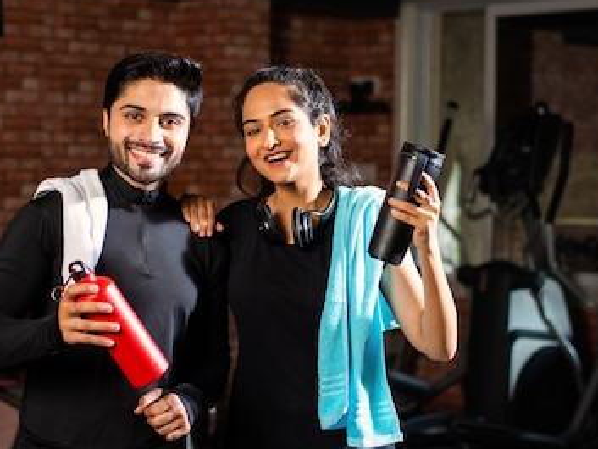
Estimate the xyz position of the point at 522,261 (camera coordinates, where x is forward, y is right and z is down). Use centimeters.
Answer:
(767, 118, 20)

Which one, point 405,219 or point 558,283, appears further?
point 558,283

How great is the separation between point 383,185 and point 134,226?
6.11 m

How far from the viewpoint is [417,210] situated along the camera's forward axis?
95.8 inches

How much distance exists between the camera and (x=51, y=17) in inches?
287

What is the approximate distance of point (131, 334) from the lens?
93.1 inches

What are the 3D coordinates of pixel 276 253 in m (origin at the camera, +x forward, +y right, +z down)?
(2.63, -0.04, 0.05)

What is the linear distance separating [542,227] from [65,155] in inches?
96.3

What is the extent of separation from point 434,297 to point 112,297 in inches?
22.9

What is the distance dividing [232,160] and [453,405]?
1858 millimetres

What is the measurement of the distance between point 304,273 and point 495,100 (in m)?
5.42

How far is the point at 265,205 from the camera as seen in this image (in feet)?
8.71

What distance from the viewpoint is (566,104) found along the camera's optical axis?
25.3ft

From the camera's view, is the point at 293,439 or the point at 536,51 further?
the point at 536,51

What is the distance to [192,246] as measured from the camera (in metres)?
2.65

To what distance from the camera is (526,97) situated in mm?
7841

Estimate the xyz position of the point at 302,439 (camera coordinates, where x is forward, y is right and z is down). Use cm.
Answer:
(254, 1, 38)

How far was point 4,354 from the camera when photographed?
2464mm

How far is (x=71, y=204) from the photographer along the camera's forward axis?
2.56 meters

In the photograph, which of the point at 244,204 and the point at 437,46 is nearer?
the point at 244,204

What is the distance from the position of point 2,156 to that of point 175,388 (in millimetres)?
4806
